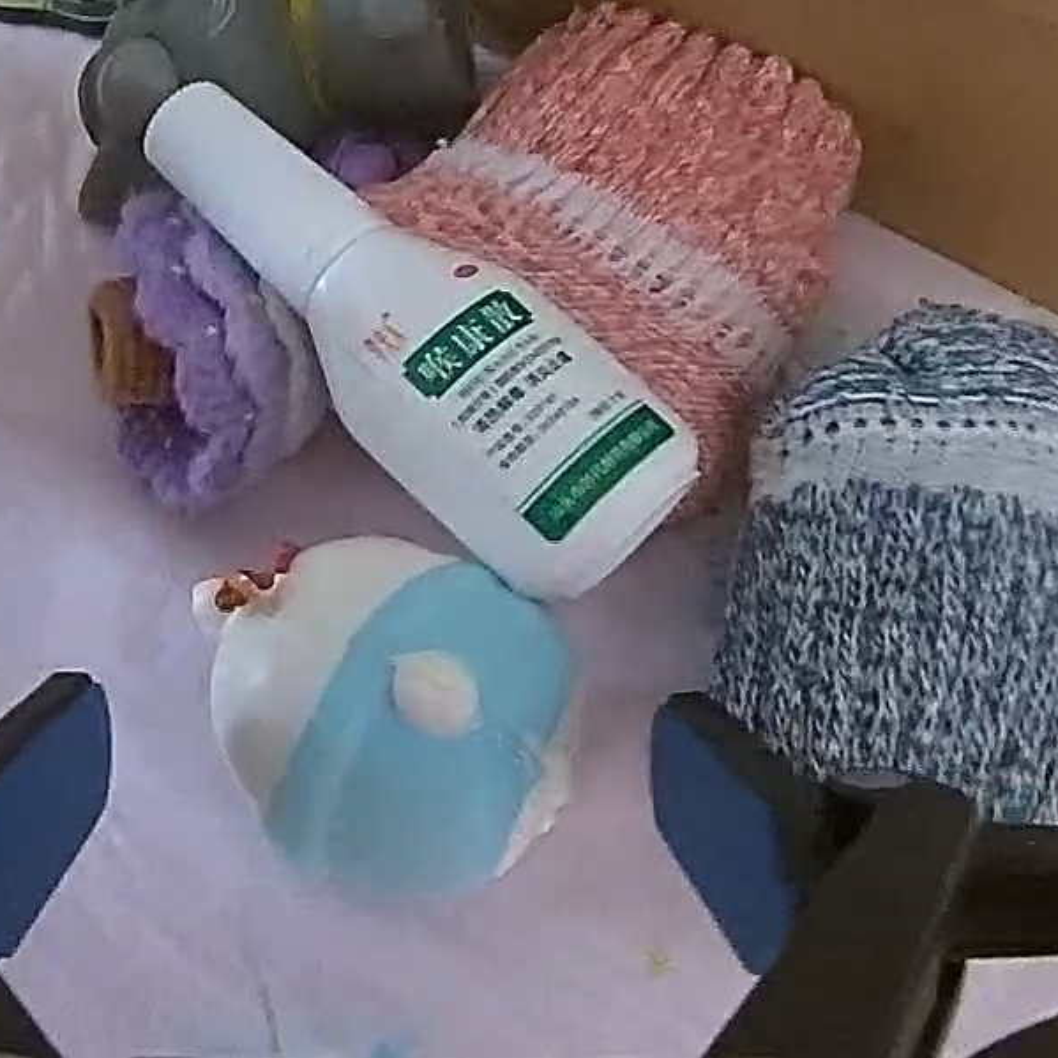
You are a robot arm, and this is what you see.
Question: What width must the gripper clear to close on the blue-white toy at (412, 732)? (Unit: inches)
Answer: Around 1.7 in across.

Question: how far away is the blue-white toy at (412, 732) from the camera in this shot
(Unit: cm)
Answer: Close to 14.6 cm.

